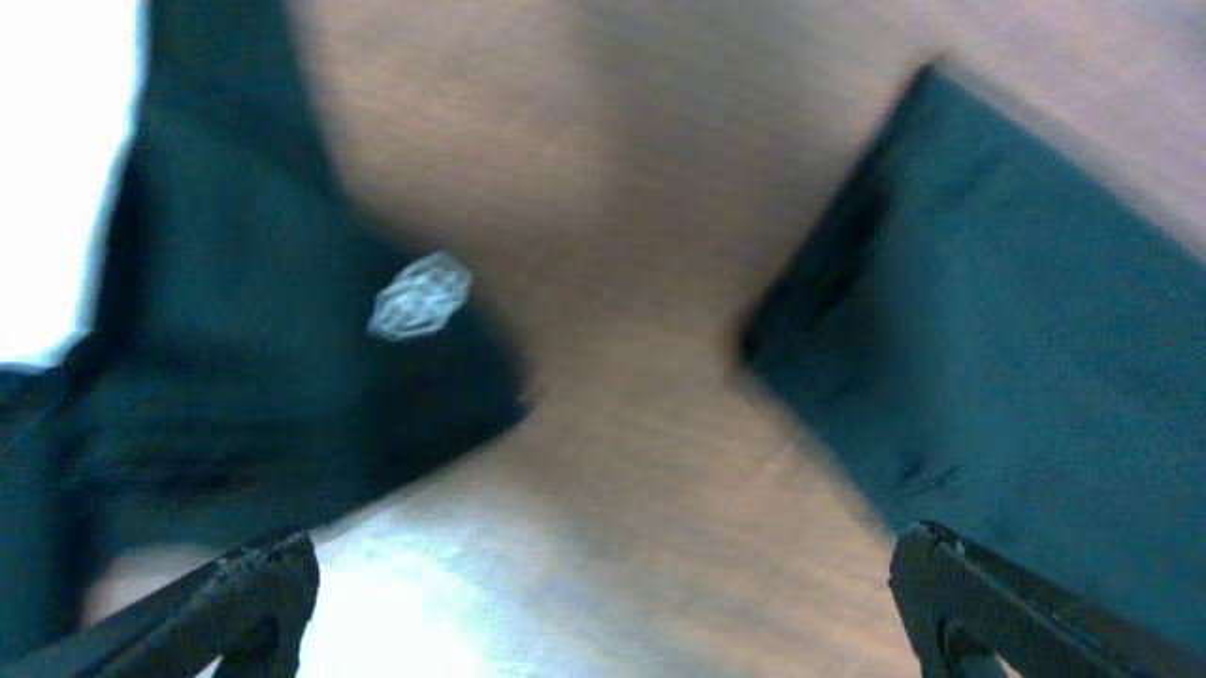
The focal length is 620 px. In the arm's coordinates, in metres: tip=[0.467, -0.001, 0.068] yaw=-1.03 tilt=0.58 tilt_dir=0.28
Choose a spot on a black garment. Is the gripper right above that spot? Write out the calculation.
Black garment: at (977, 328)
Going straight down, the gripper lands at: (559, 488)
Gap right in the image ≈ 0.131 m
Gap up in the image ≈ 0.047 m
Image right, in the arm's axes = (cos(yaw), sin(yaw)) = (cos(-1.03), sin(-1.03)) = (0.515, -0.857)
Image up, in the arm's axes = (-sin(yaw), cos(yaw)) = (0.857, 0.515)
Move = gap right · image right + gap up · image up = 0.131 · (0.515, -0.857) + 0.047 · (0.857, 0.515) = (0.108, -0.088) m
Target = tip + move = (0.467, -0.001) + (0.108, -0.088) = (0.575, -0.089) m
Length of the move = √(0.108² + (-0.088)²) = 0.139 m
Lined up (within 0.02 m)? 0.139 ≥ 0.02, so no
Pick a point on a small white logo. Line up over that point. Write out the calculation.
Small white logo: at (424, 294)
Going straight down, the gripper lands at: (559, 488)
Gap right in the image ≈ -0.037 m
Gap up in the image ≈ 0.051 m
Image right, in the arm's axes = (cos(yaw), sin(yaw)) = (cos(-1.03), sin(-1.03)) = (0.515, -0.857)
Image up, in the arm's axes = (-sin(yaw), cos(yaw)) = (0.857, 0.515)
Move = gap right · image right + gap up · image up = -0.037 · (0.515, -0.857) + 0.051 · (0.857, 0.515) = (0.025, 0.058) m
Target = tip + move = (0.467, -0.001) + (0.025, 0.058) = (0.492, 0.057) m
Length of the move = √(0.025² + 0.058²) = 0.063 m
Lined up already (within 0.02 m)? 0.063 ≥ 0.02, so no
